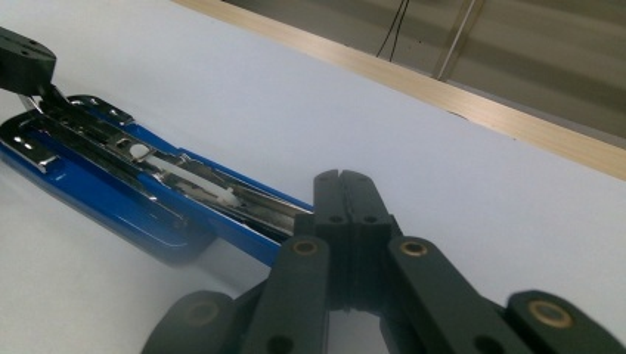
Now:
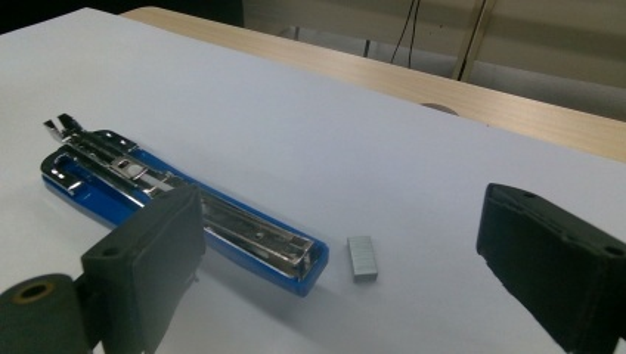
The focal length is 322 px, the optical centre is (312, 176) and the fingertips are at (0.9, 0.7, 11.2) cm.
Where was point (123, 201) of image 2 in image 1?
[117, 185]
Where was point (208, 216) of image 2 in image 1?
[243, 209]
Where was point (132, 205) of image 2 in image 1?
[131, 192]
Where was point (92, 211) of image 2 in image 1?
[70, 196]
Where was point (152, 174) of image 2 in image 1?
[161, 157]
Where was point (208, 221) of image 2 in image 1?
[247, 216]
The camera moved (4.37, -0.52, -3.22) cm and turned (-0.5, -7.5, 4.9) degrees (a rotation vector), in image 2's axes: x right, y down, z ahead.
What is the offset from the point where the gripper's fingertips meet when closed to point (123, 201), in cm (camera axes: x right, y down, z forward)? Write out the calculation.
In image 1: (117, 185)
Lens distortion: small
Without the rotation = (117, 185) rotated by (0.5, 7.5, -4.9) degrees = (172, 195)
Disparity in x = 172 - 123 = 49 px
Pixels from centre = 172 - 312 = -140 px
Depth = (focal length · move right - pixels from centre · move ahead) / disparity = (322 · 4.37 - (-140) · (-3.22)) / 49 = (1407.14 - 450.8) / 49 = 956.34 / 49 = 19.5 cm
Right of the camera = (x - centre x) · depth / focal length = (123 - 312) · 19.5 / 322 = -11.4 cm
Down from the camera = (y - centre y) · depth / focal length = (201 - 176) · 19.5 / 322 = 1.5 cm
Offset = (right, down, depth) - fingertips = (-11.4, 1.5, 19.5) - (0.9, 0.7, 11.2) = (-12.3, 0.8, 8.3) cm
Would closing now pinch that exact spot? no
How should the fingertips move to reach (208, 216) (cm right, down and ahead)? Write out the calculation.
In image 1: (243, 209)
Lens distortion: small
Without the rotation = (243, 209) rotated by (0.5, 7.5, -4.9) degrees = (289, 209)
Disparity in x = 289 - 208 = 81 px
Pixels from centre = 289 - 312 = -23 px
Depth = (focal length · move right - pixels from centre · move ahead) / disparity = (322 · 4.37 - (-23) · (-3.22)) / 81 = (1407.14 - 74.06) / 81 = 1333.08 / 81 = 16.5 cm
Right of the camera = (x - centre x) · depth / focal length = (208 - 312) · 16.5 / 322 = -5.3 cm
Down from the camera = (y - centre y) · depth / focal length = (216 - 176) · 16.5 / 322 = 2.0 cm
Offset = (right, down, depth) - fingertips = (-5.3, 2.0, 16.5) - (0.9, 0.7, 11.2) = (-6.2, 1.3, 5.3) cm
Would closing now pinch that exact spot? no
